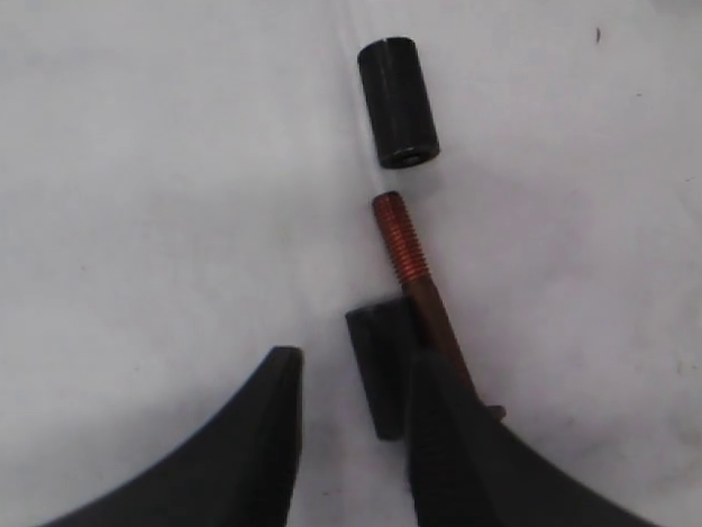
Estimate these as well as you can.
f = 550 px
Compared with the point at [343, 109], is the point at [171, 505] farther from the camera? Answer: No
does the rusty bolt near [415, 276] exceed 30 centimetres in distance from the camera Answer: No
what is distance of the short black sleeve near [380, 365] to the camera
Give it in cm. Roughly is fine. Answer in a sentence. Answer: Relative to the camera, the short black sleeve near [380, 365] sits at a depth of 14 centimetres.
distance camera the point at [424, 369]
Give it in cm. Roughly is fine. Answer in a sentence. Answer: The distance from the camera to the point at [424, 369] is 11 centimetres.
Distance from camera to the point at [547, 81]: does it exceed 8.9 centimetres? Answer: Yes
